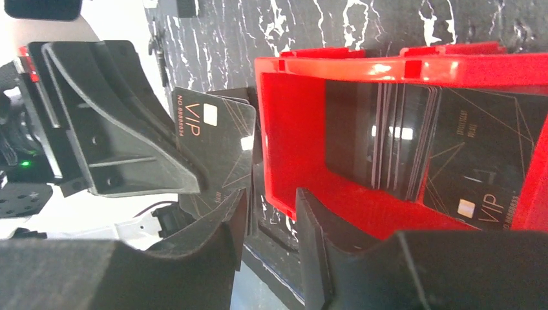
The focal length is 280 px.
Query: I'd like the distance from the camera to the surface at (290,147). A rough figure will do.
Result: 23cm
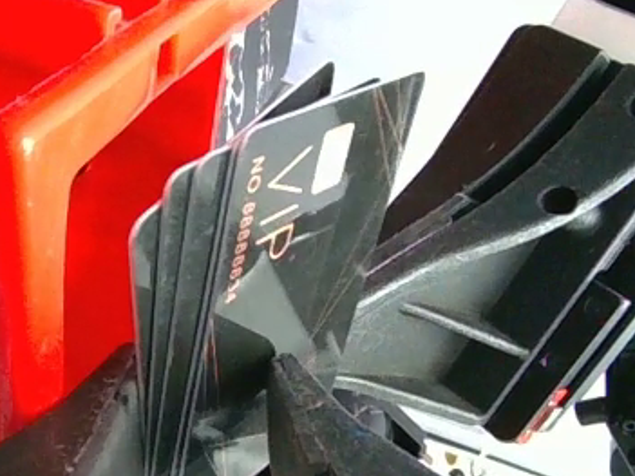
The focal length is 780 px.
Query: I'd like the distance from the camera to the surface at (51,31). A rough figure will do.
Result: 10cm
